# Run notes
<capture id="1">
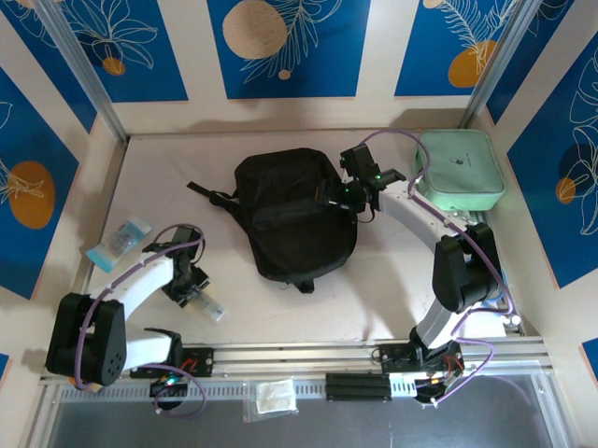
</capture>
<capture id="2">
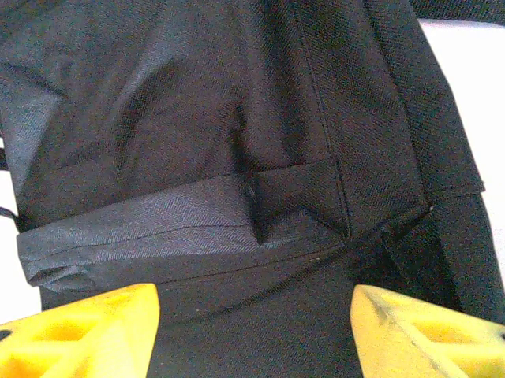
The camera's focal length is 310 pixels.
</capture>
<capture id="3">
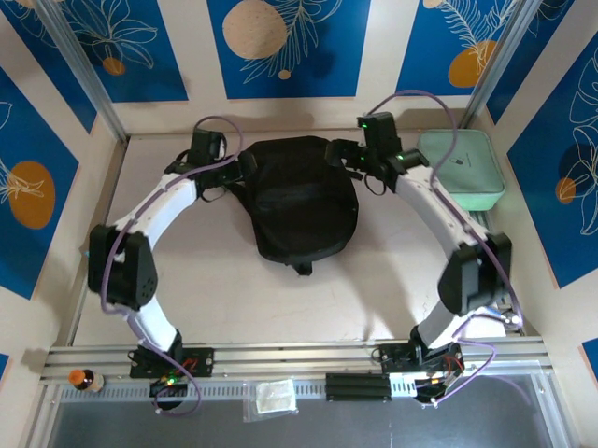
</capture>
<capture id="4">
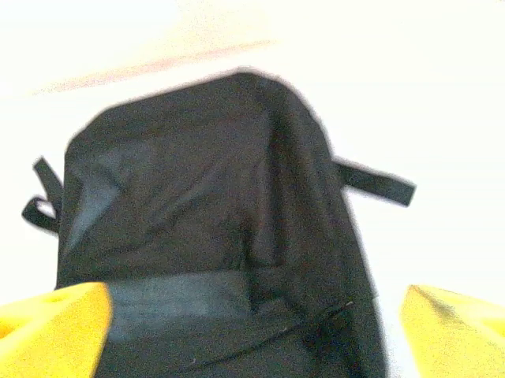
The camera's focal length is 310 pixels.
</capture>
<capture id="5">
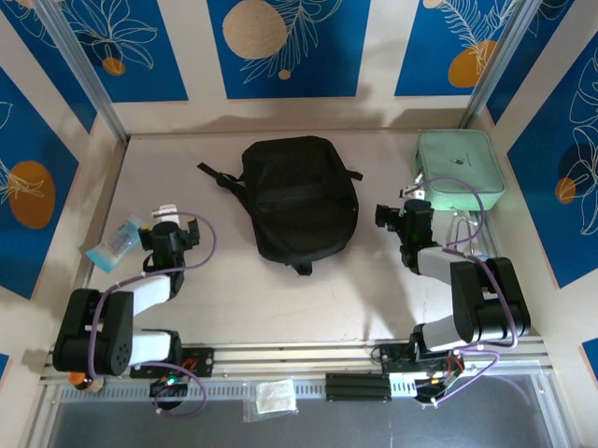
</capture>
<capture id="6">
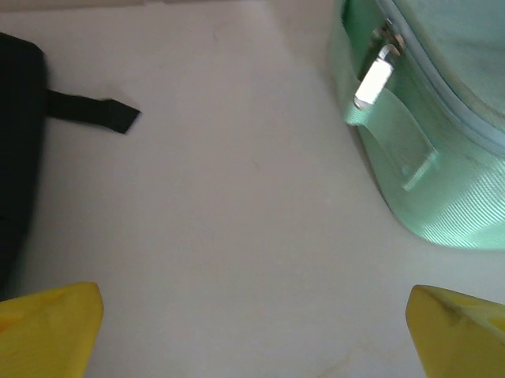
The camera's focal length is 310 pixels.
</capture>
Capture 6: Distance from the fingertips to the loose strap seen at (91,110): 8.7 inches.
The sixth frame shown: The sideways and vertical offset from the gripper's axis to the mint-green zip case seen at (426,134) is 3.3 inches to the right and 1.1 inches up.
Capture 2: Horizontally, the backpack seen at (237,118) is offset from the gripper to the left.
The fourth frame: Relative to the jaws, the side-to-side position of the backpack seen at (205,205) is 1.8 inches to the left.
